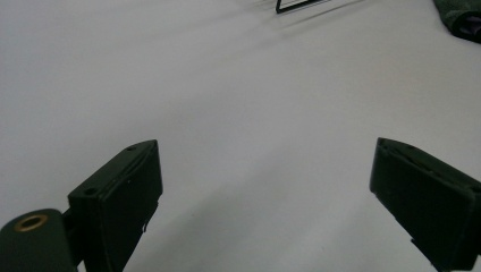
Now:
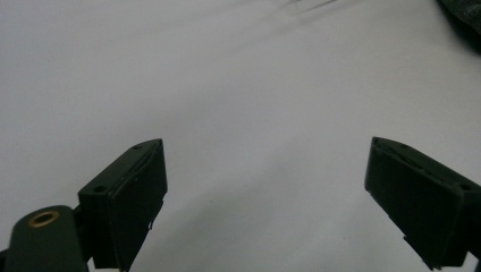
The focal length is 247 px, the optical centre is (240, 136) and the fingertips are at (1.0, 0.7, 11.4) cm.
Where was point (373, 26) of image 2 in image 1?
[356, 39]
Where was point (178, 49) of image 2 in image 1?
[165, 59]
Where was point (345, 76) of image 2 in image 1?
[330, 86]
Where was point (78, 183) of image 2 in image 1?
[67, 187]
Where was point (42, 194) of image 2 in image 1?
[27, 200]
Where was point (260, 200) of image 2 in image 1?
[250, 206]
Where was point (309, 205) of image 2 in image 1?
[302, 210]
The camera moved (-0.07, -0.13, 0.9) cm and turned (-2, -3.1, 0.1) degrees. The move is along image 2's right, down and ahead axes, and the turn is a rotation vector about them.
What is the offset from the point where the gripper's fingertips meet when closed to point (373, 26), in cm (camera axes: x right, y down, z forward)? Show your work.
Match in image 1: (356, 39)
Lens distortion: small
With the camera's turn undone = (356, 39) rotated by (2, 3.1, -0.1) degrees = (374, 26)
Parallax in x = 374 - 373 = 1 px, too small to triangulate
Estimated depth ~ 25.6 cm
Right of the camera ~ 13.9 cm
Down from the camera ~ -11.5 cm
From the fingertips = (right, down, depth) - fingertips = (13.9, -11.5, 25.6) - (1.0, 0.7, 11.4) = (12.9, -12.2, 14.2) cm
Would the fingertips close on that exact spot? no
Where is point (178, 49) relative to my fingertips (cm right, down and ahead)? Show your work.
Match in image 1: (165, 59)
Lens distortion: small
With the camera's turn undone = (165, 59) rotated by (2, 3.1, -0.1) degrees = (178, 51)
Parallax in y = 51 - 49 = 2 px, too small to triangulate
Estimated depth ~ 20.9 cm
Right of the camera = (x - centre x) * depth / focal length = (178 - 240) * 20.9 / 247 = -5.2 cm
Down from the camera = (y - centre y) * depth / focal length = (49 - 136) * 20.9 / 247 = -7.4 cm
From the fingertips = (right, down, depth) - fingertips = (-5.2, -7.4, 20.9) - (1.0, 0.7, 11.4) = (-6.2, -8.1, 9.5) cm
Would the fingertips close on that exact spot? no
